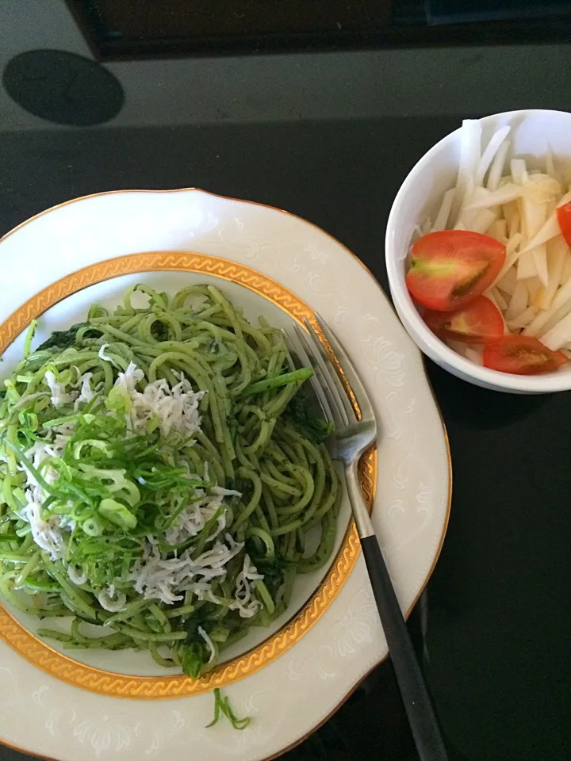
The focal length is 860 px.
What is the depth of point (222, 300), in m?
0.369
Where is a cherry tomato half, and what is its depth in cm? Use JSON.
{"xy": [453, 268], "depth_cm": 31.5}
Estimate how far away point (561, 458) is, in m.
0.359
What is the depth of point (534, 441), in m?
0.361
